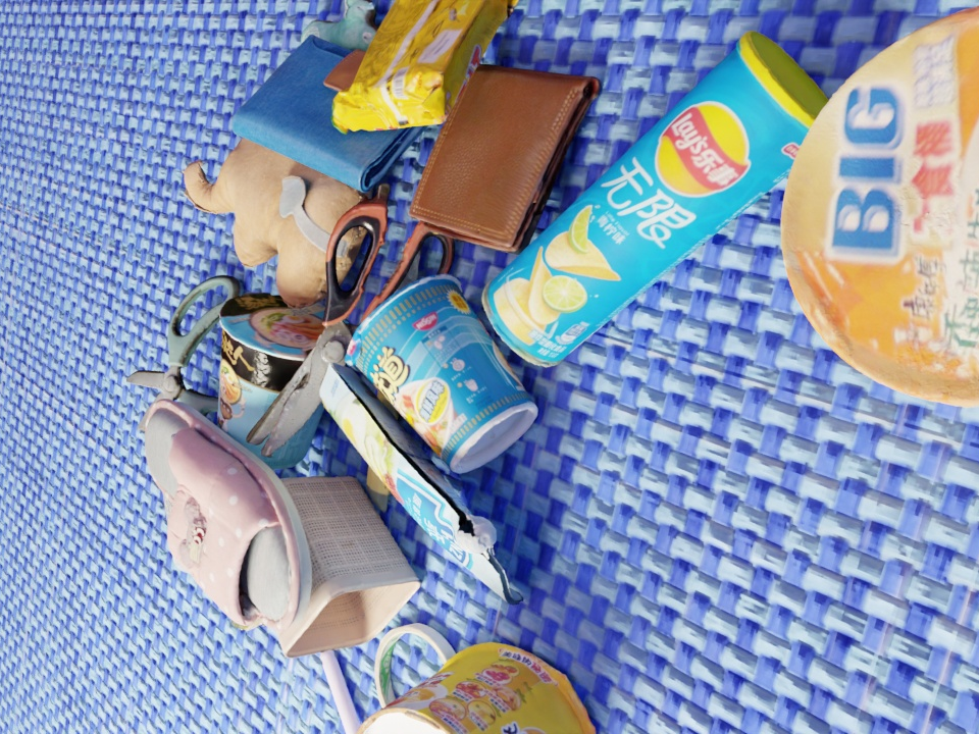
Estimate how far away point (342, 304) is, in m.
0.677
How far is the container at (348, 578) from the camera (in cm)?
72.9
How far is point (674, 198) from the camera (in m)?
0.498
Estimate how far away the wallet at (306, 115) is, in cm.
70.5
